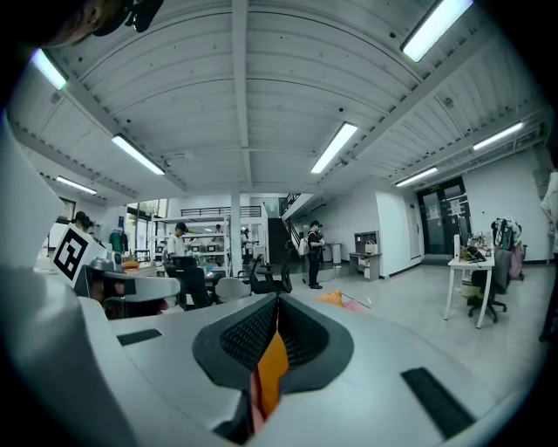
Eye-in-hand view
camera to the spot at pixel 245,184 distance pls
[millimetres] 3455 millimetres or so.
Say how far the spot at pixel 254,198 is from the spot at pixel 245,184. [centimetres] approx 216.8 centimetres
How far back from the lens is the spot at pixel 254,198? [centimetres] About 561.4 centimetres from the camera.
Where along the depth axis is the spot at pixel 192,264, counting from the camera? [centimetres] The camera is 133.6 centimetres from the spot at pixel 192,264.
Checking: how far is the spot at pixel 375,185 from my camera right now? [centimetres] 314.2 centimetres, roughly.
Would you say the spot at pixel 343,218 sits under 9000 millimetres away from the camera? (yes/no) yes
